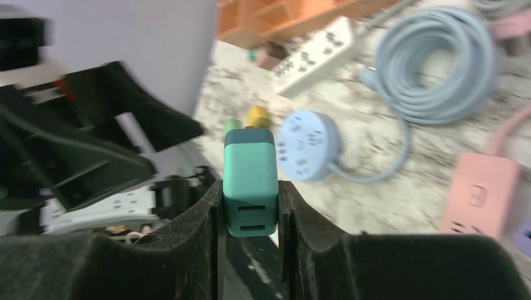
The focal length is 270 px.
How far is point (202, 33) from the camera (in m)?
0.73
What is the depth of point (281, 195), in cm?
11.8
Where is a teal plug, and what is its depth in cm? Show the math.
Position in the image: (249, 152)
Edges: (250, 128), (250, 236)
Span in pixels = 236 - 128 = 108 px
Real span ~ 5.6 cm
Depth = focal length * real span / span in pixels = 270 * 5.6 / 108 = 14.0 cm
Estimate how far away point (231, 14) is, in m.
0.54
